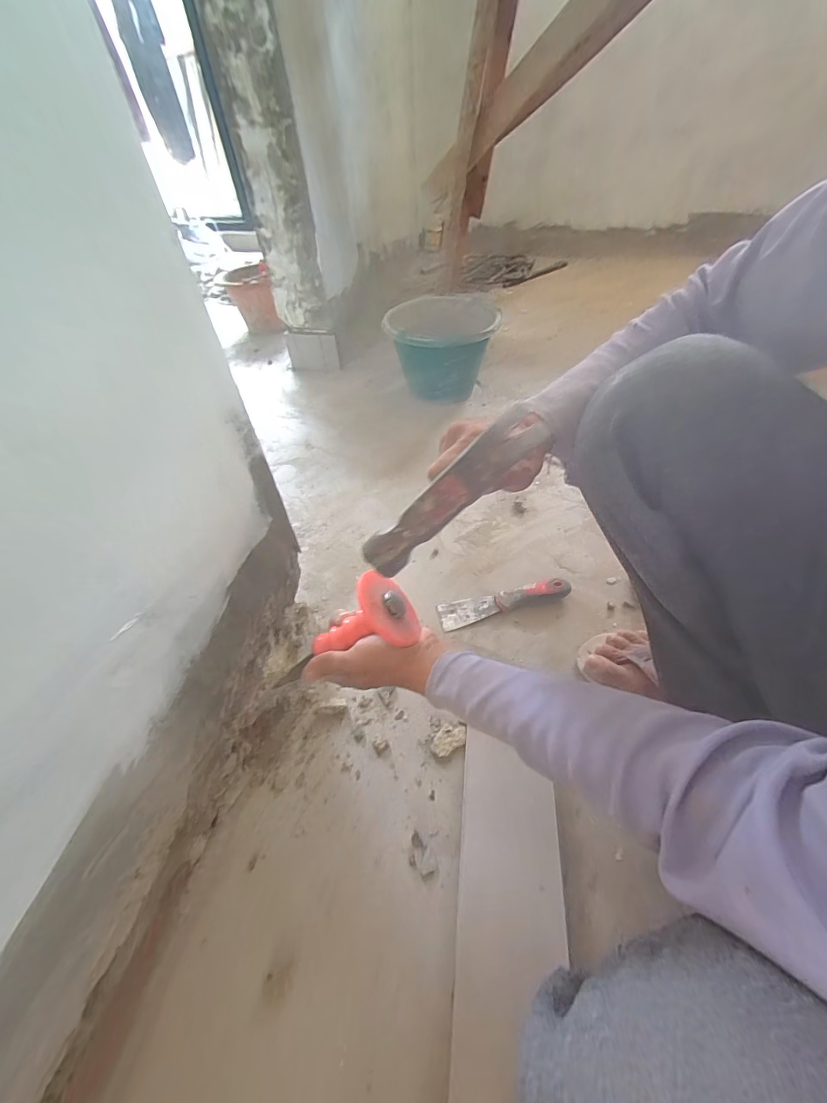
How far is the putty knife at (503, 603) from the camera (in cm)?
60.6
